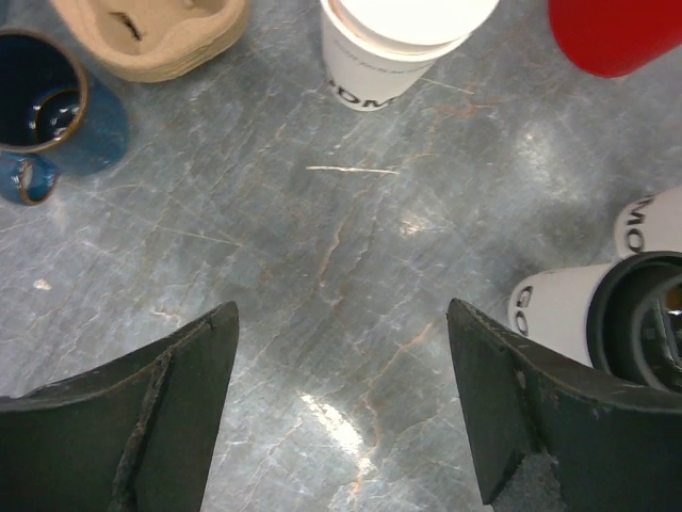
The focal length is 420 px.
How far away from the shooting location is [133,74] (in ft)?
0.804

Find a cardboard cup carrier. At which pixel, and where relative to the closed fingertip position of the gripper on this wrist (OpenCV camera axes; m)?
[149,32], offset (-0.131, -0.169, 0.127)

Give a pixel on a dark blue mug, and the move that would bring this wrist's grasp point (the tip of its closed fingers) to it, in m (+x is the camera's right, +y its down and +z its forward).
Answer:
(43, 107), offset (-0.194, -0.115, 0.117)

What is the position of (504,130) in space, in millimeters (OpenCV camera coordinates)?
(126, -102, 333)

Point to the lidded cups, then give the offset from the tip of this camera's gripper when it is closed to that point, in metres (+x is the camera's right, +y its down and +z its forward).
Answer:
(639, 320), offset (0.152, 0.014, 0.062)

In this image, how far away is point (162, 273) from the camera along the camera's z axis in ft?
0.970

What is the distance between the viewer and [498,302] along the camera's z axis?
33.1cm

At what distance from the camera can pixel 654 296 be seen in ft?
0.701

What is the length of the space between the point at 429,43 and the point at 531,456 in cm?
17.7

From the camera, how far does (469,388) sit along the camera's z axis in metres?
0.122

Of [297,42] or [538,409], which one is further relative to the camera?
[297,42]

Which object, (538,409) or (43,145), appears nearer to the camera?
(538,409)

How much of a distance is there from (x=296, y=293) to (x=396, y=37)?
0.184 meters

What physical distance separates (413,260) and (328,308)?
0.245 ft

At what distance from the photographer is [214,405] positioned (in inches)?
4.82

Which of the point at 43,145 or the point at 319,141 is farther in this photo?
the point at 319,141

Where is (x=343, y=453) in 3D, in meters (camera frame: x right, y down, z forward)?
(-0.003, 0.148, 0.313)

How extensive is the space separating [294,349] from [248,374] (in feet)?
0.124

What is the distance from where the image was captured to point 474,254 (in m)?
0.329

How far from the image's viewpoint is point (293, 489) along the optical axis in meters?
0.307
